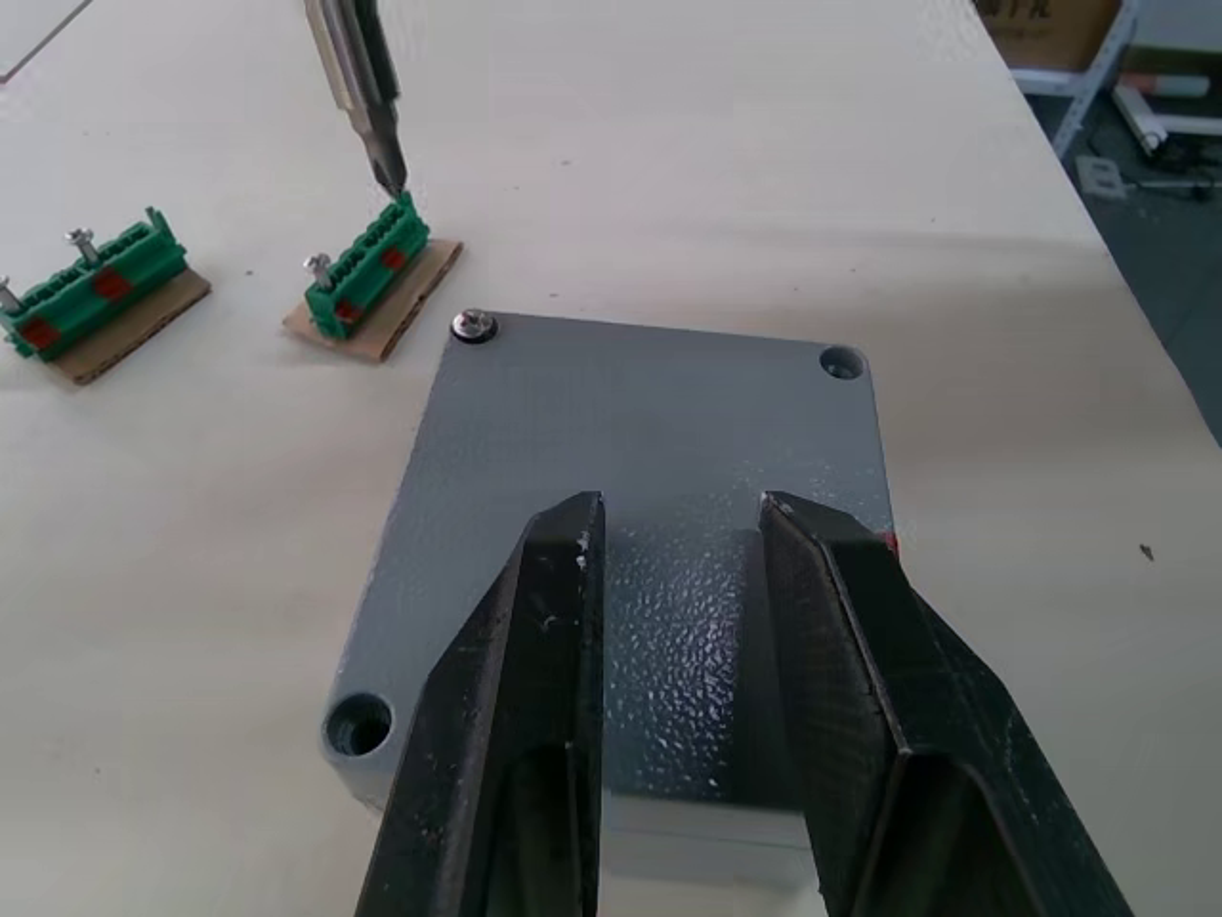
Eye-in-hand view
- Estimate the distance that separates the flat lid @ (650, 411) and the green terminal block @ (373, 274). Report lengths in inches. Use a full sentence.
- The flat lid @ (650, 411) and the green terminal block @ (373, 274) sit about 4.5 in from each other.
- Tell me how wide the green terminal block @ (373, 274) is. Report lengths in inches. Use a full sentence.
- From the image, the width of the green terminal block @ (373, 274) is estimated at 0.6 in.
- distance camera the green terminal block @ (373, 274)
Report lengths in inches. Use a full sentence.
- Relative to the camera, the green terminal block @ (373, 274) sits at a depth of 7.8 in.
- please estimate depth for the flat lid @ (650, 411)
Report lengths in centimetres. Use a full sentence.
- Along the camera's viewing axis, the flat lid @ (650, 411) is 11.9 cm out.
